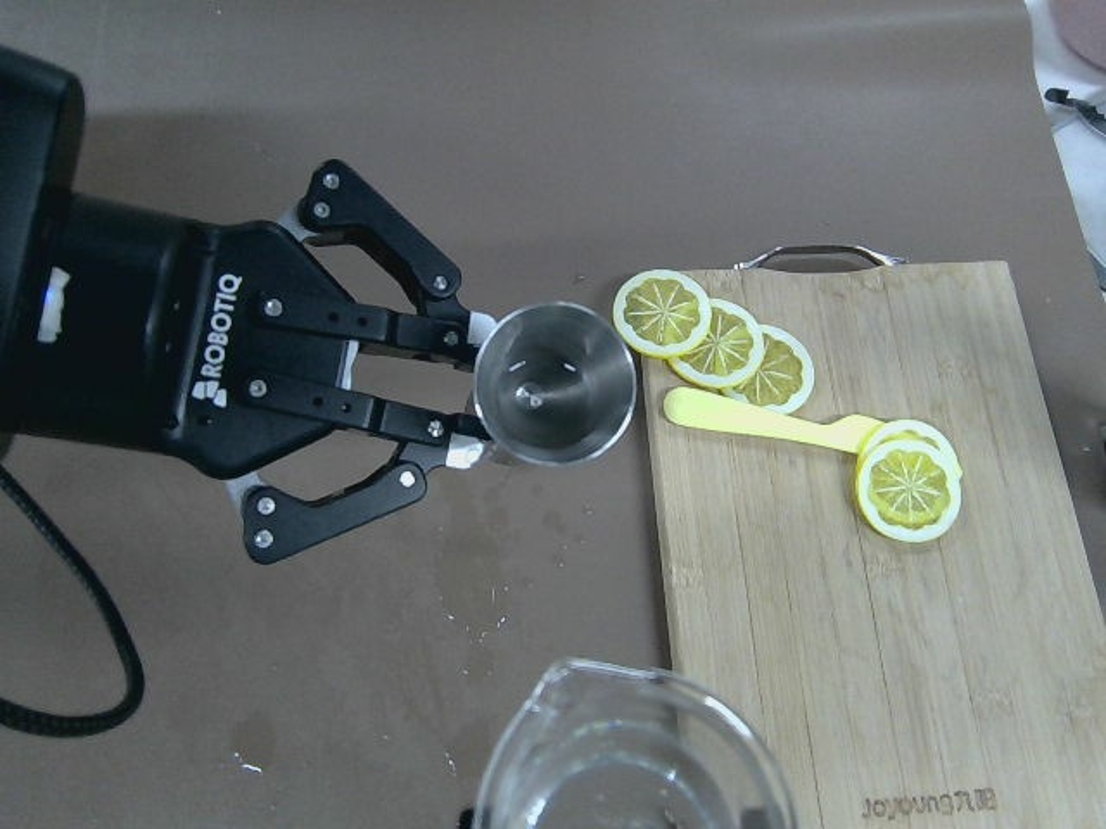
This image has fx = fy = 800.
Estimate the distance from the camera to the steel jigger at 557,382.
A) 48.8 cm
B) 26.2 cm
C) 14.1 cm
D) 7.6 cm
B
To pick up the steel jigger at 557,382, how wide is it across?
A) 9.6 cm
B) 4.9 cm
B
